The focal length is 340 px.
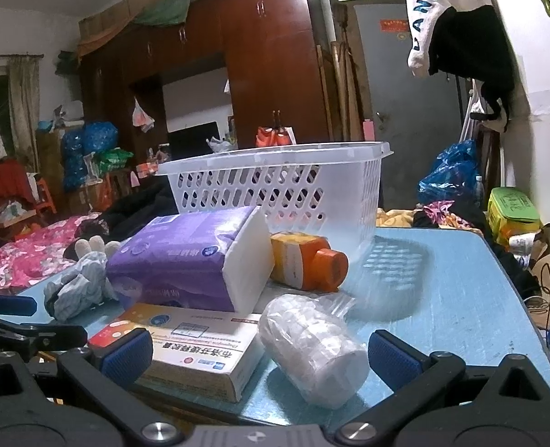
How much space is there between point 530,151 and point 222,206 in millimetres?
1258

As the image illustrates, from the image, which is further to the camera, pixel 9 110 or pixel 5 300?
pixel 9 110

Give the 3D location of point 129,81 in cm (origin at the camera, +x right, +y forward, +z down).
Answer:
(-147.2, 306.6, -149.0)

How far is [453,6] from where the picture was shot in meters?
1.068

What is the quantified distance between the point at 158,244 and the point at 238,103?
2.696 m

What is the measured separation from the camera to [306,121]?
8.509ft

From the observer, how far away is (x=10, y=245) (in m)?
1.506

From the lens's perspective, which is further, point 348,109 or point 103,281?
point 348,109

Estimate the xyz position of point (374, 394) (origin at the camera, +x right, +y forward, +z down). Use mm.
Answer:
(60, 176, 99)

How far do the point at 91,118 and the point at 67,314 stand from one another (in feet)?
12.622

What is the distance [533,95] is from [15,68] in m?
4.556

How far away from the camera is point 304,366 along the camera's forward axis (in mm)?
166

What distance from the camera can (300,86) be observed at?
2.527m

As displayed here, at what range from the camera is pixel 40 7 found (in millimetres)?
2848

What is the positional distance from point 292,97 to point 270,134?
0.352m

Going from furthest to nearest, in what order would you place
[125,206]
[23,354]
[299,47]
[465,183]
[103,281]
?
1. [299,47]
2. [125,206]
3. [465,183]
4. [103,281]
5. [23,354]

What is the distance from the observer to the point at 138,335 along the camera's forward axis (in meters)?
0.111

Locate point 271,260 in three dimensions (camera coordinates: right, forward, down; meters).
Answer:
(-0.003, 0.331, 0.036)

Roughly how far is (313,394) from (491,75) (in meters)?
1.440

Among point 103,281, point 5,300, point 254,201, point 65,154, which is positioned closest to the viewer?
point 5,300

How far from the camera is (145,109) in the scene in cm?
330.9

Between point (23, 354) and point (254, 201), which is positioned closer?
point (23, 354)

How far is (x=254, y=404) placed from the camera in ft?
0.594
